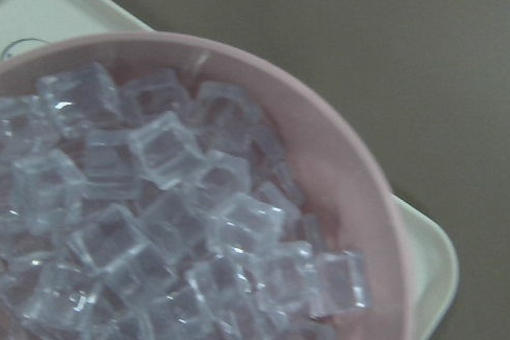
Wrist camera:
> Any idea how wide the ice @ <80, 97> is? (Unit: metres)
0.028
